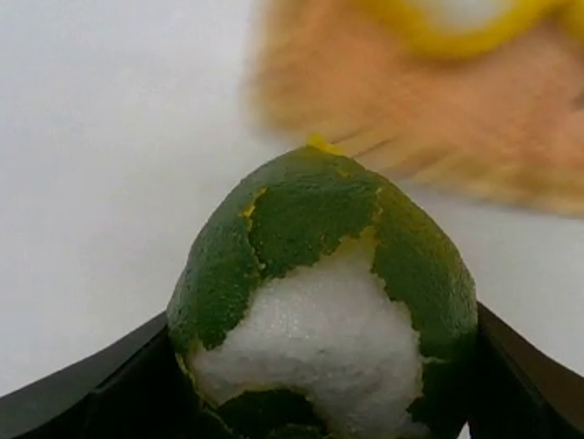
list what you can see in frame green peeled object, dark gripper fingers, tan item, yellow item, white surface
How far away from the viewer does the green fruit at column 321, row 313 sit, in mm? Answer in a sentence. From the lens, the green fruit at column 321, row 313 is about 99 mm away.
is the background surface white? yes, it's white
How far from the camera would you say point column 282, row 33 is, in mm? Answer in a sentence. The depth of point column 282, row 33 is 233 mm.
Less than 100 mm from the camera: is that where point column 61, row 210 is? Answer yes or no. no
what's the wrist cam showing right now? A green, partly peeled fruit-like object with white showing through sits between dark gripper fingers over a white surface, with a blurry tan item and something yellow behind it.
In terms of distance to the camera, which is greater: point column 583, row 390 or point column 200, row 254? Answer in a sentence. Comparing point column 583, row 390 with point column 200, row 254, the object at greater depth is point column 200, row 254.
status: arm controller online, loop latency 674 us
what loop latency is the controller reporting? 674 us
